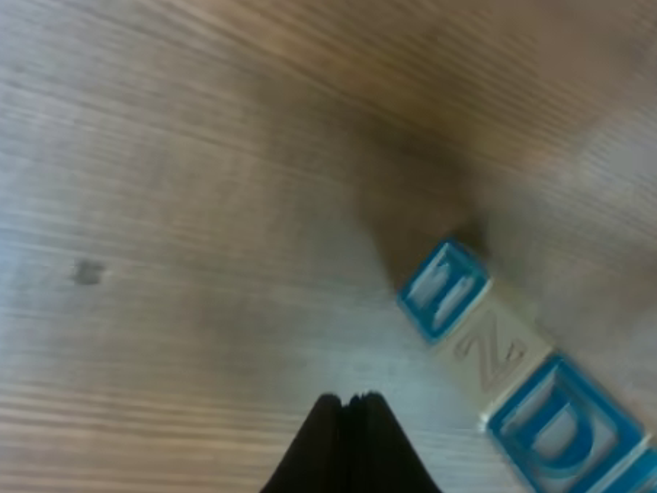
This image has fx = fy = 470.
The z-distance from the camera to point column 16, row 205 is 12.8 cm.
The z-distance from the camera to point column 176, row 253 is 14.6 cm.
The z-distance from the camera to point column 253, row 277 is 15.7 cm.
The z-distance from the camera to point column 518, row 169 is 16.6 cm.
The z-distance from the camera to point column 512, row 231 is 17.9 cm.
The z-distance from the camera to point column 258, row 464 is 20.1 cm.
